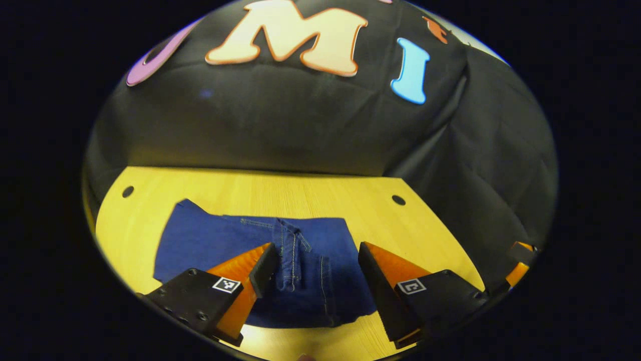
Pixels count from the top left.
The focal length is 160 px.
### Does the gap between the lens and the spot at pixel (417, 152) exceed 1.2 m? Write 1 for yes and 0 for no.
0

### Please give distance of the yellow wooden table at (300, 195) from the spot at pixel (454, 154). Use meters. If something is missing from the image, reply null.
0.673 m

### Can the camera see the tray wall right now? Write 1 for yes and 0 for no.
0

### At which pixel can you see the dark blue jeans, and how far away, in meters? If something is missing from the image, reply null.
(225, 240), 0.221 m

